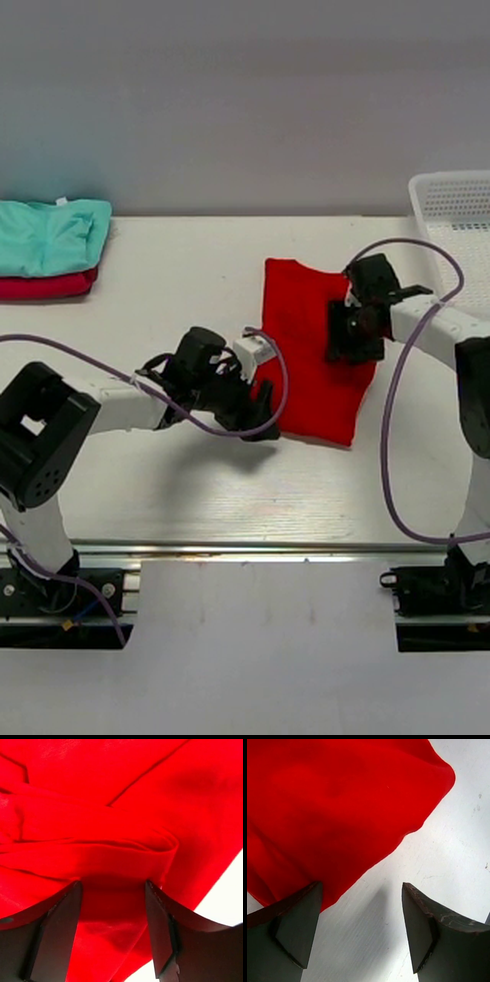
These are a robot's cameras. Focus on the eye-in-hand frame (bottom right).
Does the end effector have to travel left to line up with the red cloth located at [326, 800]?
Yep
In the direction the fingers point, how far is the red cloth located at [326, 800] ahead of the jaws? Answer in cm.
4.2 cm
